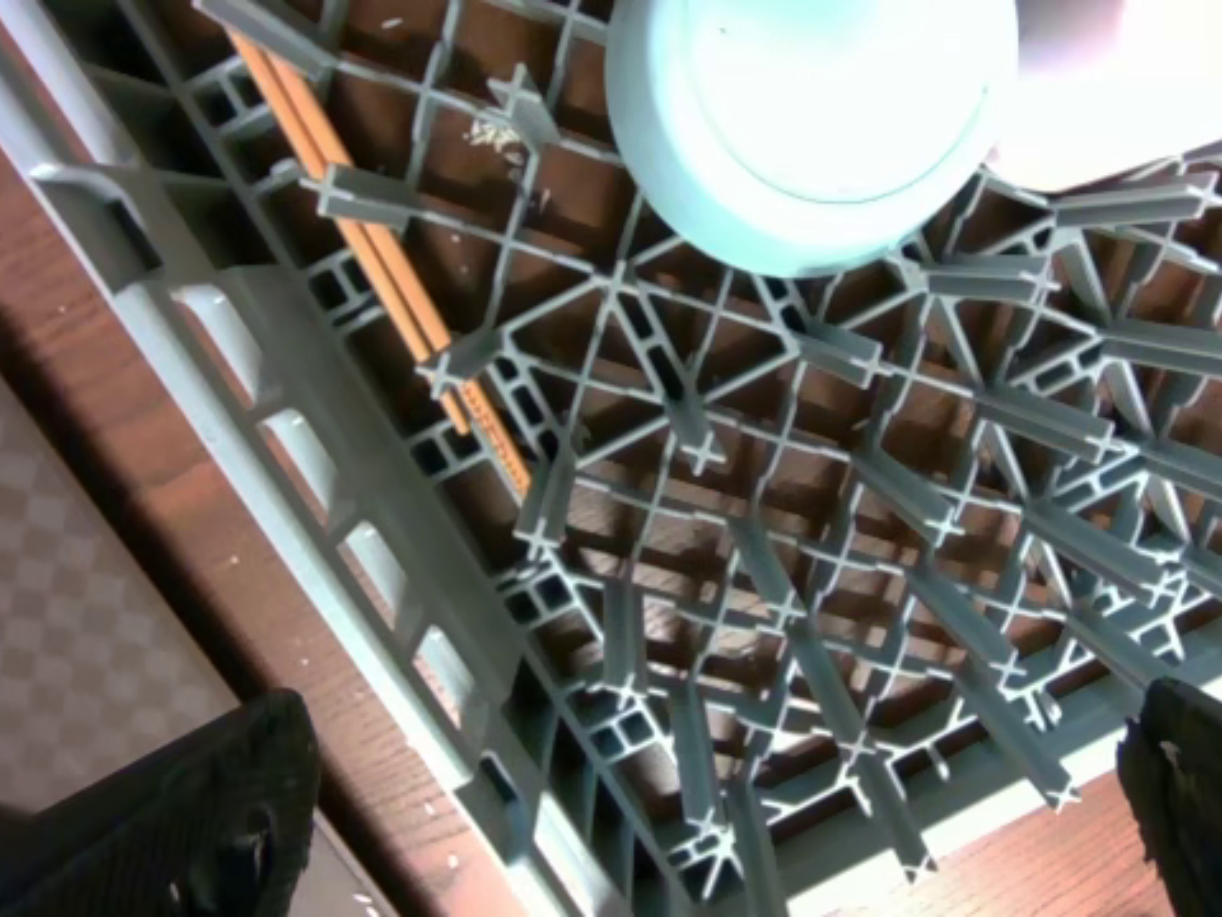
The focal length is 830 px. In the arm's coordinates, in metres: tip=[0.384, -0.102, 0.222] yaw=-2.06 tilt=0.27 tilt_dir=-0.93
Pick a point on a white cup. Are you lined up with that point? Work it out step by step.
White cup: pixel (1177, 52)
Spot straight below the gripper: (642, 442)
Error right in the picture ≈ 0.130 m
Error up in the picture ≈ 0.113 m
Picture right, in the arm's axes = (cos(yaw), sin(yaw)) = (cos(-2.06), sin(-2.06)) = (-0.470, -0.883)
Picture up, in the arm's axes = (-sin(yaw), cos(yaw)) = (0.883, -0.470)
Move = error right * picture right + error up * picture up = 0.130 * (-0.470, -0.883) + 0.113 * (0.883, -0.470) = (0.039, -0.168) m
New position = tip + move = (0.384, -0.102) + (0.039, -0.168) = (0.423, -0.270) m
Length of the move = sqrt(0.039^2 + (-0.168)^2) = 0.172 m
Lined up (within 0.02 m)? 0.172 >= 0.02, so no
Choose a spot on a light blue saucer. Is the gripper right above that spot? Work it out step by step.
Light blue saucer: pixel (808, 115)
Spot straight below the gripper: (642, 442)
Error right in the picture ≈ 0.040 m
Error up in the picture ≈ 0.099 m
Picture right, in the arm's axes = (cos(yaw), sin(yaw)) = (cos(-2.06), sin(-2.06)) = (-0.470, -0.883)
Picture up, in the arm's axes = (-sin(yaw), cos(yaw)) = (0.883, -0.470)
Move = error right * picture right + error up * picture up = 0.040 * (-0.470, -0.883) + 0.099 * (0.883, -0.470) = (0.069, -0.082) m
New position = tip + move = (0.384, -0.102) + (0.069, -0.082) = (0.453, -0.184) m
Length of the move = sqrt(0.069^2 + (-0.082)^2) = 0.107 m
Lined up (within 0.02 m)? 0.107 >= 0.02, so no
